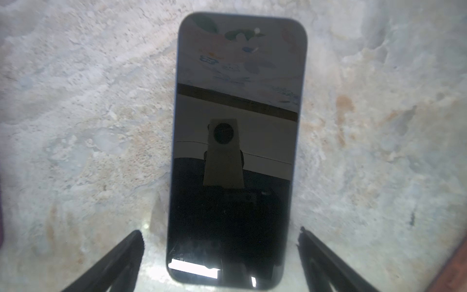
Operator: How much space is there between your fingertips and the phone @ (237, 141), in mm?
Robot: about 54 millimetres
